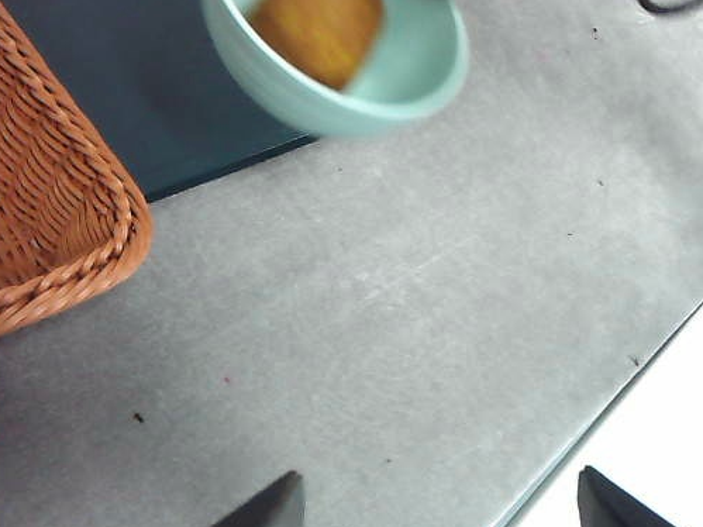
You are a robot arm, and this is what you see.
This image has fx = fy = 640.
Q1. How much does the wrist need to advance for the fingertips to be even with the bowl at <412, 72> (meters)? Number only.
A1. 0.317

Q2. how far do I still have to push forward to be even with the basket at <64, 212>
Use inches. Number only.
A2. 7.1

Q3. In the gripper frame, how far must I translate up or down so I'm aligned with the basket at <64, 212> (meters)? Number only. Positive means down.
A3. -0.022

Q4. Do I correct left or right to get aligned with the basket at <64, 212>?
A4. left

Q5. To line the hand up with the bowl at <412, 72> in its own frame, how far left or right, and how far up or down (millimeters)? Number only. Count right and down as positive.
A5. (-20, -83)

